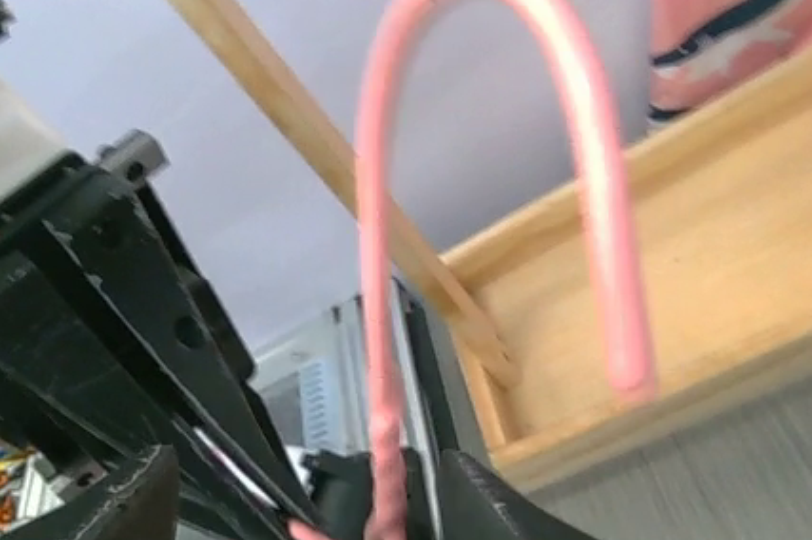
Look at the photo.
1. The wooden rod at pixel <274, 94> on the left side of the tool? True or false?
True
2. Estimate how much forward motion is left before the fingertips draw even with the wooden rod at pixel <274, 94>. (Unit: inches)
Around 11.8 in
